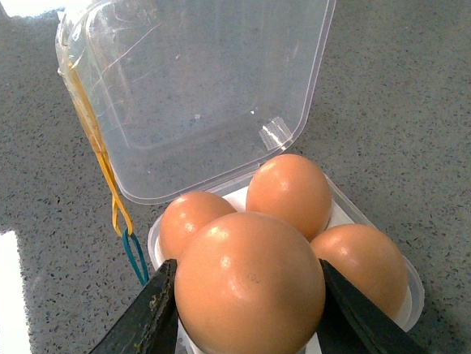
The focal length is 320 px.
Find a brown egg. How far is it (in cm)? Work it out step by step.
Position in the image: (250, 283)
Edges: (183, 325), (314, 256)
Apparent size = √((314 − 183)² + (325 − 256)²) = 148 px
True size ≈ 3.9 cm
Distance from the camera = focal length × true size ÷ apparent size = 320 × 3.9 ÷ 148 = 8.4 cm
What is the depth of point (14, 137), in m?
0.28
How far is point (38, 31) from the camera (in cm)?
42.5
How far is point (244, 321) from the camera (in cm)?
7.6
